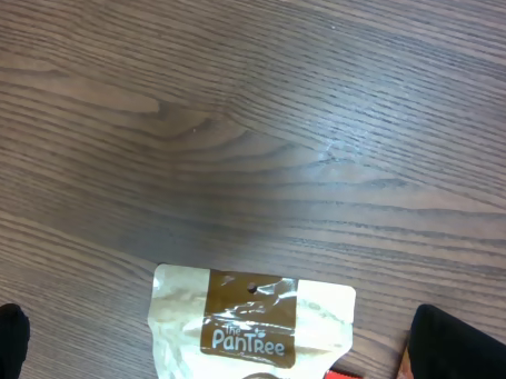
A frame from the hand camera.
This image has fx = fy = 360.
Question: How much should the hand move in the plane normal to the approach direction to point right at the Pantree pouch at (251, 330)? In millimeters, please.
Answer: Shift 30 millimeters to the right and 137 millimeters down.

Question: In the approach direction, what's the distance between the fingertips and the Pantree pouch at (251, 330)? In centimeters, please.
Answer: 12.9 centimeters or so.

